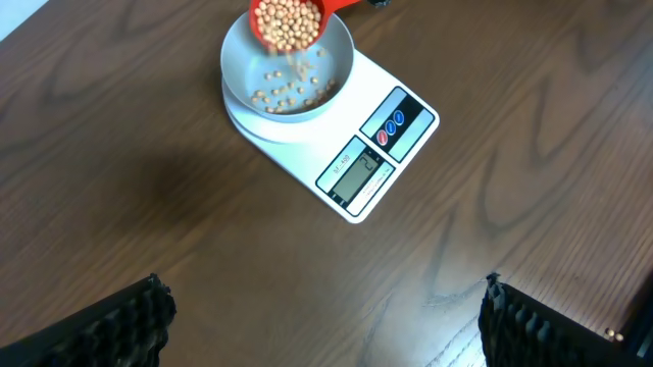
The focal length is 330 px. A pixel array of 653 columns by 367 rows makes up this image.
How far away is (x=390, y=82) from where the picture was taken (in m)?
0.360

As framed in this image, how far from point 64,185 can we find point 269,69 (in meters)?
0.255

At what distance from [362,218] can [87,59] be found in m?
0.373

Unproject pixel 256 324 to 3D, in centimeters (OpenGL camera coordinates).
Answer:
(-7.1, -13.9, -32.5)

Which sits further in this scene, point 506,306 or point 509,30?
point 509,30

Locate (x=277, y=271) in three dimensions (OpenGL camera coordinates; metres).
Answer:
(-0.053, -0.089, -0.336)

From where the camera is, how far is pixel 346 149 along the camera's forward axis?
0.342 meters

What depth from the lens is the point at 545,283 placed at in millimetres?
335

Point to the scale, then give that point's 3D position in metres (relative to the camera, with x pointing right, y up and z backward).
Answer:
[378, 153], at (0.051, 0.031, -0.346)

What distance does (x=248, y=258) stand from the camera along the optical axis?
0.339 meters

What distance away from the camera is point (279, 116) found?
0.288 meters

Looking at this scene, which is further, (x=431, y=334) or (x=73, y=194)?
(x=73, y=194)

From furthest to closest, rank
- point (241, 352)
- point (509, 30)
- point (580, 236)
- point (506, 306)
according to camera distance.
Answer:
1. point (509, 30)
2. point (580, 236)
3. point (241, 352)
4. point (506, 306)

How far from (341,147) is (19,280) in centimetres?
35.4

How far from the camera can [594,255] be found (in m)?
0.341

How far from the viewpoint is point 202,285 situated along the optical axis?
33.2 centimetres

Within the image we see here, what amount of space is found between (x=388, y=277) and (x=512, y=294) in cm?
25.9

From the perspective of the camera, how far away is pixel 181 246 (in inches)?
13.43
